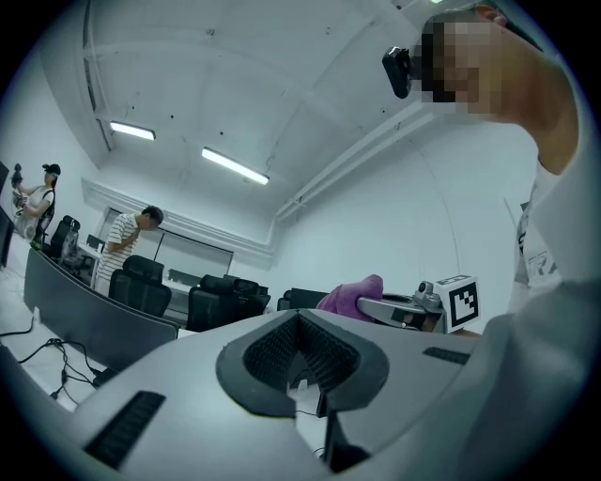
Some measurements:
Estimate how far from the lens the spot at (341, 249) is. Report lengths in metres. 1.916
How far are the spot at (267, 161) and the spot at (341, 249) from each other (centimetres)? 216.7
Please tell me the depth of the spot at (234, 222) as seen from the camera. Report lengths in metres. 3.345
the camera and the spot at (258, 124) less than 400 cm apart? Yes.
